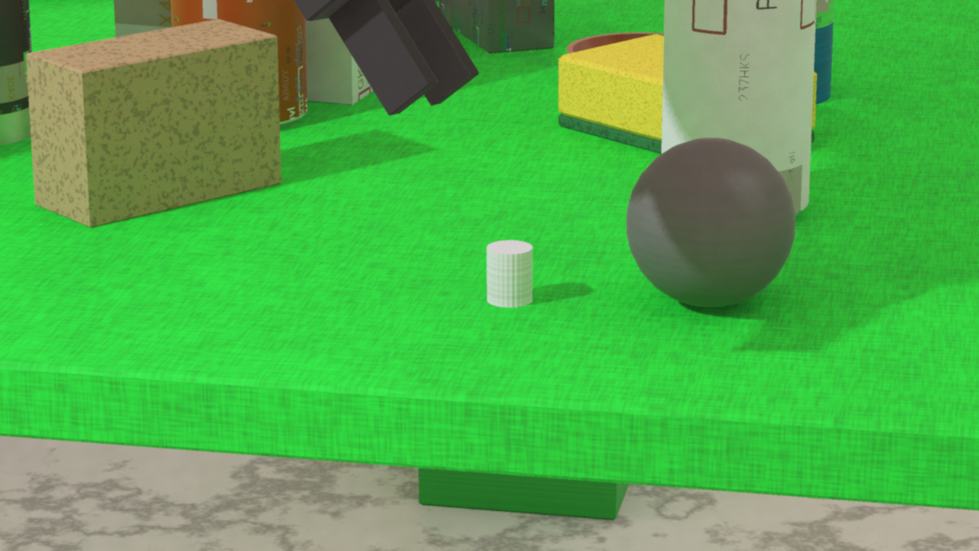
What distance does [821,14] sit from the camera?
1311 millimetres

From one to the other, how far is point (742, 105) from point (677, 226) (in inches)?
4.95

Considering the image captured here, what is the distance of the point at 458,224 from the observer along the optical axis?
113.0cm

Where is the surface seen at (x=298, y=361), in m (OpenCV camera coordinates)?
(-0.071, 0.032, 0.967)

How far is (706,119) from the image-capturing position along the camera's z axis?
110.4cm

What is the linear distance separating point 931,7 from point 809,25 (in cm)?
45.9

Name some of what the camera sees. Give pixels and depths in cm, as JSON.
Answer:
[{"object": "ball", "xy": [710, 222], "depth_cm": 98.6}, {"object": "cap", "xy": [509, 273], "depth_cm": 102.1}]

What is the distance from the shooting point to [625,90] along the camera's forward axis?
4.083ft

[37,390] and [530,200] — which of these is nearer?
[37,390]

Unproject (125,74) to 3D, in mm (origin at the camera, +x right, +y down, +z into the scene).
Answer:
(-157, -87, 1119)

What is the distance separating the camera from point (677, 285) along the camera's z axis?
1002mm

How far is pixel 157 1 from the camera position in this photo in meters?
1.344

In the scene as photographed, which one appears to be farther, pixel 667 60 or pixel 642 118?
pixel 642 118

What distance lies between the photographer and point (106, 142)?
3.678 feet

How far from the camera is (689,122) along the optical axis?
1109 millimetres

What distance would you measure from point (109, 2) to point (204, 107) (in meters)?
0.431

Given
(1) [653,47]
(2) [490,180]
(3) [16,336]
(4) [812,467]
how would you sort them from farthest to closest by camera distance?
1. (1) [653,47]
2. (2) [490,180]
3. (3) [16,336]
4. (4) [812,467]

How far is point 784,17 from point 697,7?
0.037 meters
